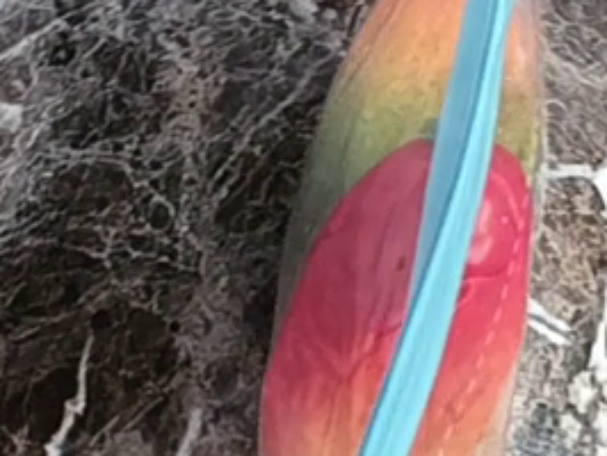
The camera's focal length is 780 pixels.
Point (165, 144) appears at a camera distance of 23.6 centimetres.
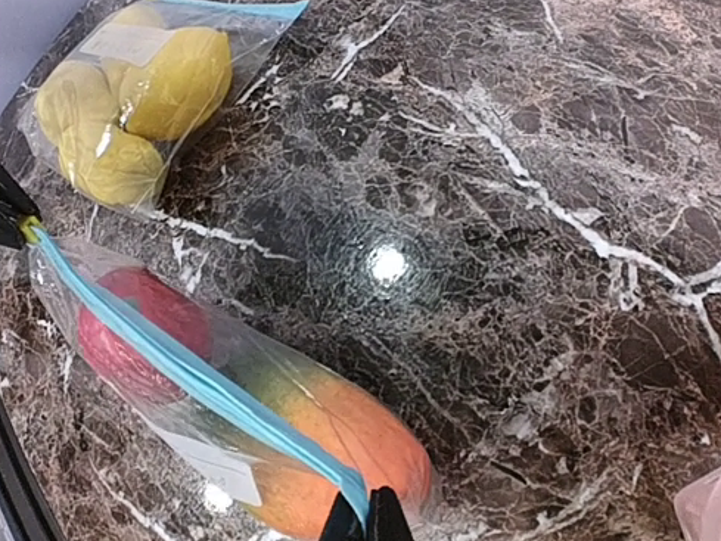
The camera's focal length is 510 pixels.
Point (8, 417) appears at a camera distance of 32.0 centimetres.
